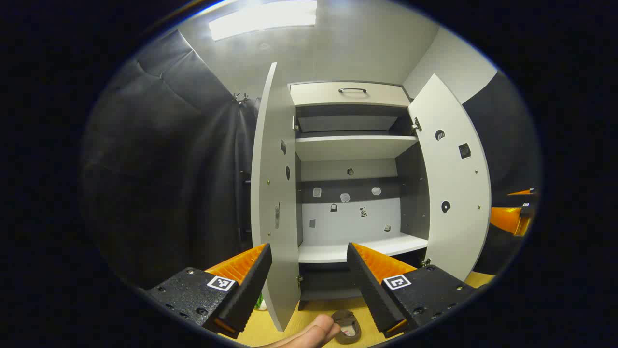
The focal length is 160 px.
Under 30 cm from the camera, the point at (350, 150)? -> Nope.
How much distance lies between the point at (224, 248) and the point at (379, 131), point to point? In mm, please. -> approx 1062 mm
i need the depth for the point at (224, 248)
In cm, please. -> 62.3 cm, roughly.
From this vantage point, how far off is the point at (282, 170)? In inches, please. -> Its depth is about 13.2 in.
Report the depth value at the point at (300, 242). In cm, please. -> The point at (300, 242) sits about 61.2 cm away.
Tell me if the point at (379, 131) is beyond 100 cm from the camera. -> Nope.
